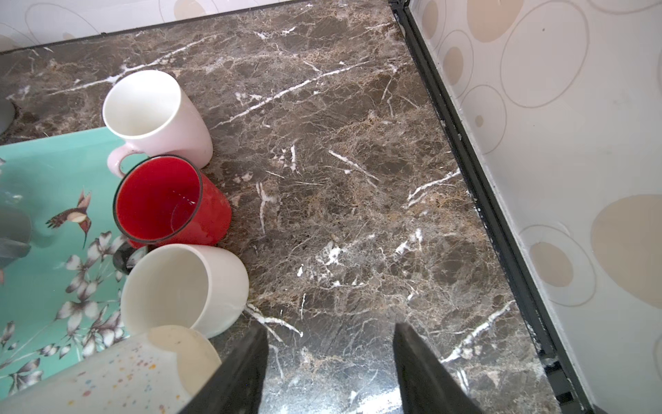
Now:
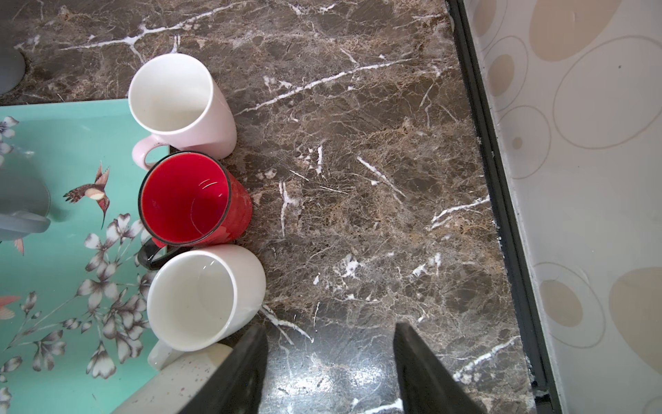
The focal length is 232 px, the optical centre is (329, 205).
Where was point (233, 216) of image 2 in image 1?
[208, 213]
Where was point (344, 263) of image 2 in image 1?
[326, 251]
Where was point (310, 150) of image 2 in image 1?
[284, 150]
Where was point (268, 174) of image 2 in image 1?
[245, 177]
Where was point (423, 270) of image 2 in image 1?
[406, 247]
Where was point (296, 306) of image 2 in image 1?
[282, 301]
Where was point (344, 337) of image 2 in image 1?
[334, 326]
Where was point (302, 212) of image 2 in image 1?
[280, 208]
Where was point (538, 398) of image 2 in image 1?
[549, 368]
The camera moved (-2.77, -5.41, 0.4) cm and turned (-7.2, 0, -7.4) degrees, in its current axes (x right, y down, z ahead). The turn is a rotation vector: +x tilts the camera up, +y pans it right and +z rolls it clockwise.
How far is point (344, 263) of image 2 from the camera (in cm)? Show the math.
In image 1: (326, 251)
Lens distortion: small
With the camera's turn undone = (326, 251) rotated by (7.2, 0, 7.4) degrees = (322, 221)
Shift in y = 221 - 263 = -42 px
Pixels from centre = 221 - 205 = 16 px
Depth = (focal length * move down - pixels from centre * move ahead) / shift = (232 * (-5.41) - 16 * 0.4) / (-42) = (-1255.12 - 6.4) / (-42) = -1261.52 / (-42) = 30.0 cm
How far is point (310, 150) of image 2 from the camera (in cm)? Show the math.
In image 1: (284, 150)
Lens distortion: small
With the camera's turn undone = (284, 150) rotated by (7.2, 0, 7.4) degrees = (292, 112)
Shift in y = 112 - 150 = -38 px
Pixels from centre = 112 - 205 = -93 px
Depth = (focal length * move down - pixels from centre * move ahead) / shift = (232 * (-5.41) - (-93) * 0.4) / (-38) = (-1255.12 - (-37.2)) / (-38) = -1217.92 / (-38) = 32.1 cm
